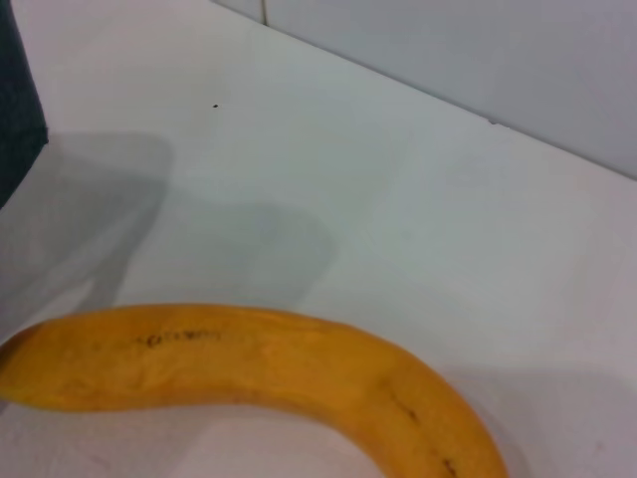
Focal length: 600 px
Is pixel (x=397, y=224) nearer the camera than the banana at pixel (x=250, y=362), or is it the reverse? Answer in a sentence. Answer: The banana at pixel (x=250, y=362) is nearer the lens.
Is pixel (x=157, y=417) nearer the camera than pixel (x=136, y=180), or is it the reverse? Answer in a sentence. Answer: Pixel (x=157, y=417) is nearer the lens.
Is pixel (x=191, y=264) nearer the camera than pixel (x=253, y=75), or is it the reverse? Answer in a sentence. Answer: Pixel (x=191, y=264) is nearer the lens.
